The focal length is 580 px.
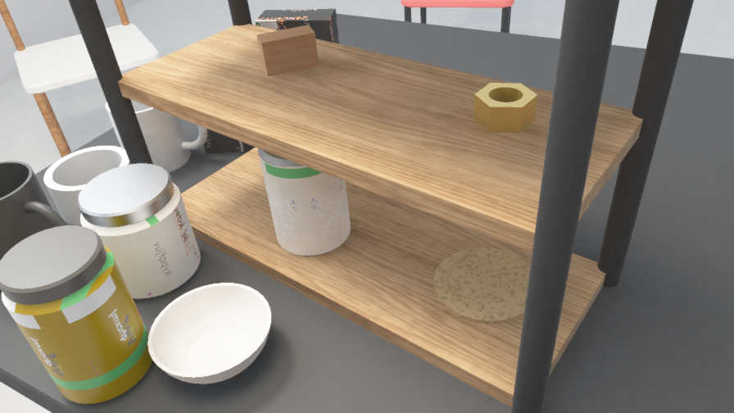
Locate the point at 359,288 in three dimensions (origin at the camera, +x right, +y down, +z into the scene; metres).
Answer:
(-0.007, 0.073, 0.516)

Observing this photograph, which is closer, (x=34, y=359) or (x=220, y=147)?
(x=34, y=359)

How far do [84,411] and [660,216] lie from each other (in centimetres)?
55.7

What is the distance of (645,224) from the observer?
580 millimetres

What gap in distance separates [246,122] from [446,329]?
23.2cm

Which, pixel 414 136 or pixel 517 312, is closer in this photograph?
pixel 414 136

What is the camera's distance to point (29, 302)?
0.386 metres

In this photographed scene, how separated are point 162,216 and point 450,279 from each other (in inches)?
10.23

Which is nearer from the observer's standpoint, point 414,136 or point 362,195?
point 414,136

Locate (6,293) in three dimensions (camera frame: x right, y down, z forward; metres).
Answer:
(-0.241, 0.059, 0.387)

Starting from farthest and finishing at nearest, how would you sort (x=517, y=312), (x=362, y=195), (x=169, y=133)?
(x=169, y=133), (x=362, y=195), (x=517, y=312)

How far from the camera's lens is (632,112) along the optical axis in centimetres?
42.3

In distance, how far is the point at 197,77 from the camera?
53.5cm

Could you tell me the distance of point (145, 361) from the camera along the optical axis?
1.534 ft

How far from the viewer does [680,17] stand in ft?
1.214

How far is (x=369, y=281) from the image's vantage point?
0.522 metres

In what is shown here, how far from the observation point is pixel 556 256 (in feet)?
1.028

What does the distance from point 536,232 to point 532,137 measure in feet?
0.376

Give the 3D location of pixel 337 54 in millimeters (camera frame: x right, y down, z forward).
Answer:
(-28, -146, 554)

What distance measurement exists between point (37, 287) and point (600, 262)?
0.442 metres

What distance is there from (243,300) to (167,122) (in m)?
0.298

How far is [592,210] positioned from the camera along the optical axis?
1.980ft

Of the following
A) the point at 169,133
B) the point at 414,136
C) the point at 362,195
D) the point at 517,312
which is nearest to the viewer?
the point at 414,136
